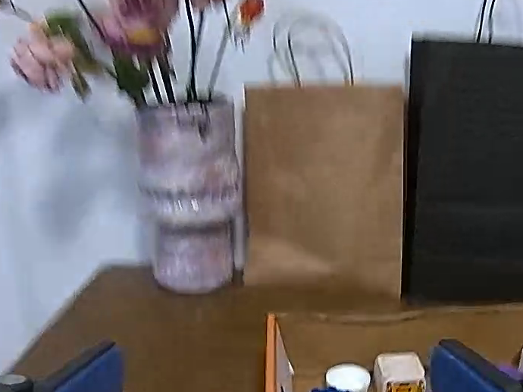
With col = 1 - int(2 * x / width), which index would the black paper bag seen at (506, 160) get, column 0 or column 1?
column 0
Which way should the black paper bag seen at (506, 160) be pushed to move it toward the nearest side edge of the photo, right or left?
right
